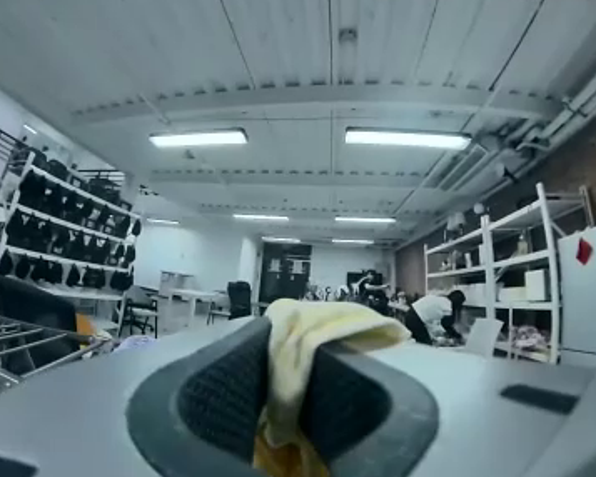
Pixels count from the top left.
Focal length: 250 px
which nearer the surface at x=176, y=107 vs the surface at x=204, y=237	the surface at x=176, y=107
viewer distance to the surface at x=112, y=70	1.76 meters
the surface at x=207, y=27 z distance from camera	1.42 meters
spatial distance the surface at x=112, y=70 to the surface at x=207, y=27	1.24 meters
